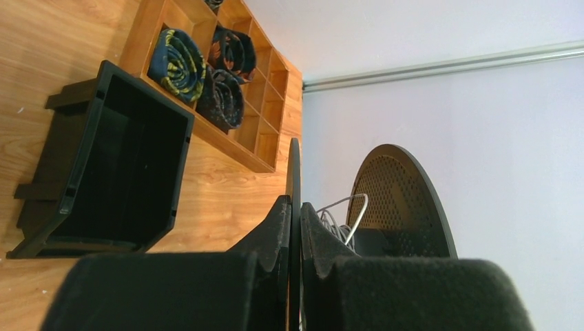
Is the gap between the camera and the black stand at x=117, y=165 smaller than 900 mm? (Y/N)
Y
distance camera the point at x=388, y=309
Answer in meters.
The camera is 0.031 m from the point at x=388, y=309.
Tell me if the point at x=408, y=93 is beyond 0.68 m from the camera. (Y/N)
Y
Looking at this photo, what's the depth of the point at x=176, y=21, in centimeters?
I'd estimate 44.7 cm.
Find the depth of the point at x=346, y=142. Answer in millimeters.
Depth: 929 mm.
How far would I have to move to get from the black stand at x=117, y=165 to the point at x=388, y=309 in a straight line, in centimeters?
I get 39.6 cm.
